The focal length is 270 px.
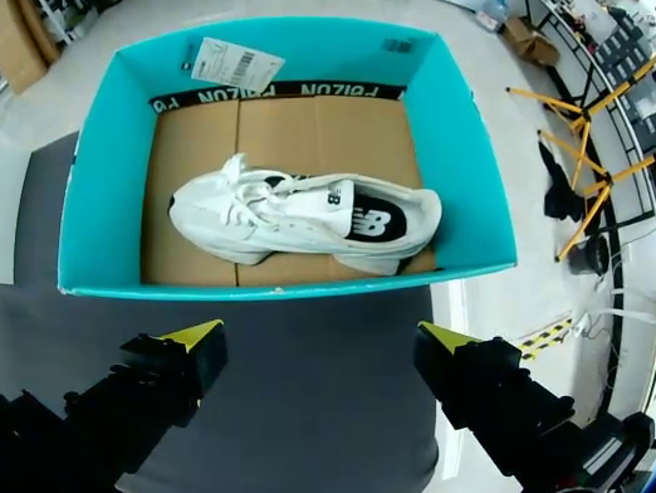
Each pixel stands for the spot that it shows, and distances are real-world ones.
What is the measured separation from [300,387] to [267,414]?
60 mm

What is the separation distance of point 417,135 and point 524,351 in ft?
4.92

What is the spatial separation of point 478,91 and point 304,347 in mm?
1908

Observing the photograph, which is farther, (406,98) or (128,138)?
(406,98)

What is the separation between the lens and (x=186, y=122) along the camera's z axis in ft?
1.07

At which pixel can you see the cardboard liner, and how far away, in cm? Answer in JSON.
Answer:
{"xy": [297, 125], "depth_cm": 34.5}

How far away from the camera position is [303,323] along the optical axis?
0.31m

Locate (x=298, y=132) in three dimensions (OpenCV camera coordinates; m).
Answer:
(-0.041, -0.157, 0.344)

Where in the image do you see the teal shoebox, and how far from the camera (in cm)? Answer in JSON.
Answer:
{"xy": [96, 188], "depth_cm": 19.6}

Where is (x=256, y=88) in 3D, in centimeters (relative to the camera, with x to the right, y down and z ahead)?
(-10.1, -22.3, 32.1)

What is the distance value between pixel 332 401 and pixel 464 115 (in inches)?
14.57

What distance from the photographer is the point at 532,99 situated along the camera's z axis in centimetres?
147.0

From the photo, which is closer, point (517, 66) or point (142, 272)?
point (142, 272)

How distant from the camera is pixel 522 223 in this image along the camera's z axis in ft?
4.11

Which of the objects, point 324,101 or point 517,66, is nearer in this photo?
point 324,101

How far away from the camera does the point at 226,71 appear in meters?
0.27

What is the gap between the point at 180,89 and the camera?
287 millimetres

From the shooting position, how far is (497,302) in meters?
1.16

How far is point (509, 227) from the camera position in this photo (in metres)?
0.19
